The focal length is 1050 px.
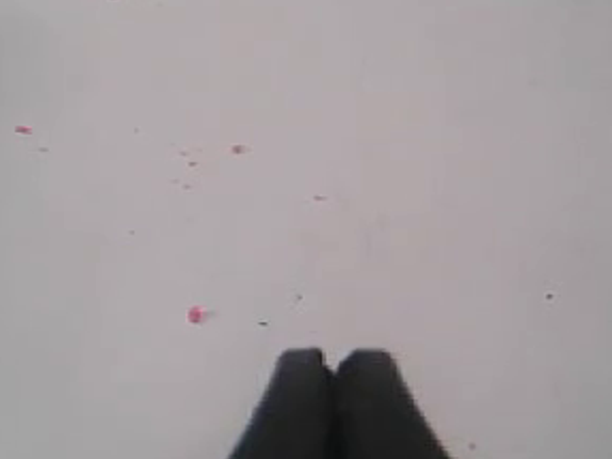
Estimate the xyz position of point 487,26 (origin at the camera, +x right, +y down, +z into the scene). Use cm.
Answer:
(8.0, -8.9, 45.4)

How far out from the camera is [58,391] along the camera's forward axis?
1.063 feet

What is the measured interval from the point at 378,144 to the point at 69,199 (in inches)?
4.64

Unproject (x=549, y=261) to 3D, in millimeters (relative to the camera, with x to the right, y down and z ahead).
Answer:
(80, 10, 345)

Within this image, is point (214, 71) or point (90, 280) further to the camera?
point (214, 71)

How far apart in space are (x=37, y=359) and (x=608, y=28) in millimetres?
271

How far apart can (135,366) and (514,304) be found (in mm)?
120

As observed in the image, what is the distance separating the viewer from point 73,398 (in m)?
0.322

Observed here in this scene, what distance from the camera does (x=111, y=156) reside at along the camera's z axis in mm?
409

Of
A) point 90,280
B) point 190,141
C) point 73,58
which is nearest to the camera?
point 90,280

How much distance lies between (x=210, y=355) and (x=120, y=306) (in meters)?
0.039

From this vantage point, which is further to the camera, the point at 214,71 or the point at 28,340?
the point at 214,71

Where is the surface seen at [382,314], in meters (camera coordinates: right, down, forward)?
(0.024, 0.027, 0.334)

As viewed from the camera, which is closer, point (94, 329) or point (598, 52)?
point (94, 329)

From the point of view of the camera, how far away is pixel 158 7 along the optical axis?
493mm

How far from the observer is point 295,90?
430 mm

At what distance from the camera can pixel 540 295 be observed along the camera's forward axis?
334 mm

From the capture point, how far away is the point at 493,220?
1.184 ft

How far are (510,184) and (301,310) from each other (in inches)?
3.65

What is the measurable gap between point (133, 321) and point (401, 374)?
0.293 ft

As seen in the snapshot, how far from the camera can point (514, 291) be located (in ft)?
1.102

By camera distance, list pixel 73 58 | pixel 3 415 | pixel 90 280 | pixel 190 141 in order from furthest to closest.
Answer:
1. pixel 73 58
2. pixel 190 141
3. pixel 90 280
4. pixel 3 415

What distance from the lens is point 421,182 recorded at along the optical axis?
1.245 feet
